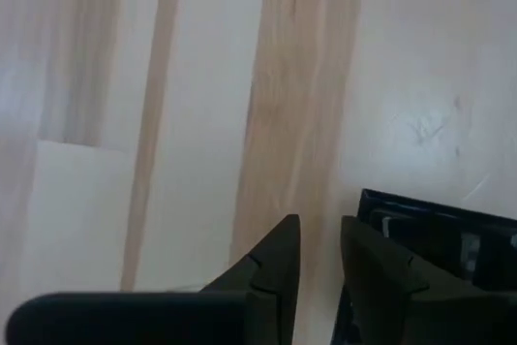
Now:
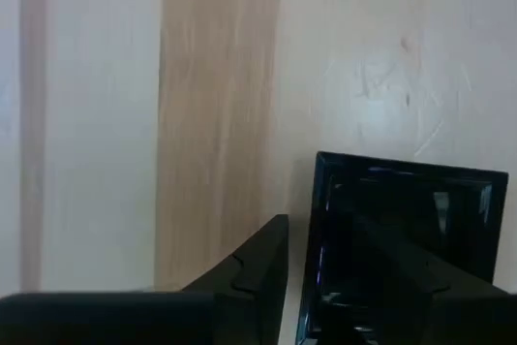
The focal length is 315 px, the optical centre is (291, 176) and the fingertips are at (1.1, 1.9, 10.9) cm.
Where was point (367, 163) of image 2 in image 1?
[407, 202]
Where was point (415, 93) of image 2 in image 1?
[464, 147]
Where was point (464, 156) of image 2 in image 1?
[508, 206]
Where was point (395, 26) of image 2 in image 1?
[450, 87]
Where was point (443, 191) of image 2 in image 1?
[476, 234]
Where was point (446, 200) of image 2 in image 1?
[478, 242]
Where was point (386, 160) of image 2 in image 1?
[425, 202]
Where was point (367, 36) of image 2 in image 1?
[424, 96]
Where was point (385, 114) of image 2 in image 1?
[436, 162]
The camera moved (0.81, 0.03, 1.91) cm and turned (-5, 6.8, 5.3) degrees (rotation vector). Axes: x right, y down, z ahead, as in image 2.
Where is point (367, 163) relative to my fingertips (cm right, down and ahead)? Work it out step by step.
Match in image 1: (407, 202)
Lens distortion: small
Corrected for the turn = (407, 202) rotated by (5, -6.8, -5.3) degrees = (367, 165)
Disparity in y = 165 - 163 = 2 px, too small to triangulate
Estimated depth: about 9.5 cm
Right of the camera = (x - centre x) * depth / focal length = (367 - 291) * 9.5 / 315 = 2.3 cm
Down from the camera = (y - centre y) * depth / focal length = (163 - 176) * 9.5 / 315 = -0.4 cm
Offset = (right, down, depth) - fingertips = (2.3, -0.4, 9.5) - (1.1, 1.9, 10.9) = (1.2, -2.3, -1.4) cm
Between the fingers? no
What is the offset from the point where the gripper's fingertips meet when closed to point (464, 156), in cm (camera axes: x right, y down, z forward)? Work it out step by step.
Match in image 1: (508, 206)
Lens distortion: small
Corrected for the turn = (508, 206) rotated by (5, -6.8, -5.3) degrees = (457, 160)
Disparity in x = 457 - 464 = -7 px, too small to triangulate
Estimated depth: about 10.7 cm
Right of the camera = (x - centre x) * depth / focal length = (464 - 291) * 10.7 / 315 = 5.9 cm
Down from the camera = (y - centre y) * depth / focal length = (156 - 176) * 10.7 / 315 = -0.7 cm
Offset = (right, down, depth) - fingertips = (5.9, -0.7, 10.7) - (1.1, 1.9, 10.9) = (4.8, -2.6, -0.2) cm
Between the fingers? no
